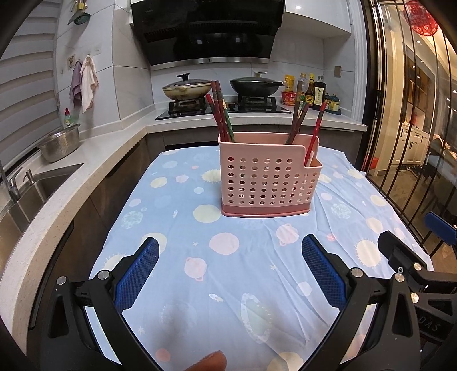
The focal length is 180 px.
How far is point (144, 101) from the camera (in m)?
1.026
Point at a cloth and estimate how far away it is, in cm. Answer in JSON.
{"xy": [230, 285], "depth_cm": 21.7}
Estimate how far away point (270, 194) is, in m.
0.303
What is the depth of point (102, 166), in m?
0.425
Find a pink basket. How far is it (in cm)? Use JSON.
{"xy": [265, 179], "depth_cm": 28.6}
